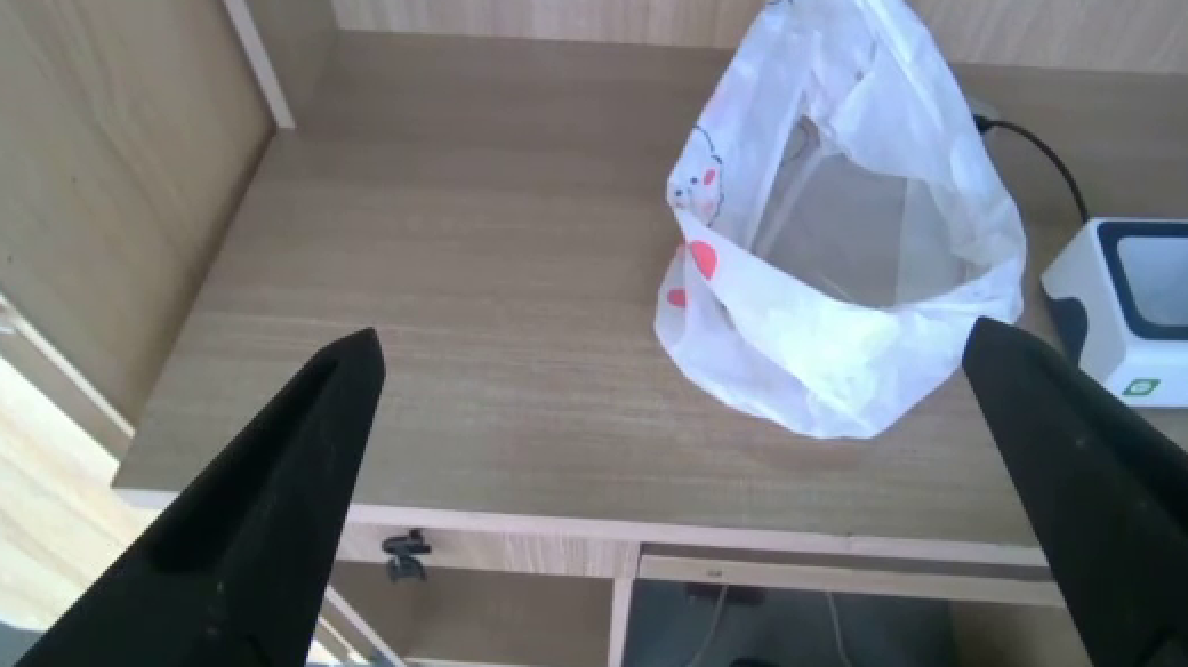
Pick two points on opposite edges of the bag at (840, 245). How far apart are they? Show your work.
Actual size ≈ 23.5 cm
Opposite edges: (715, 91), (948, 376)
Apparent size = sqrt((948 - 715)^2 + (376 - 91)^2) = 368 px
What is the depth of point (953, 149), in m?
0.529
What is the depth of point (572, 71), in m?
0.667
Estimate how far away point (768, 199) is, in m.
0.567
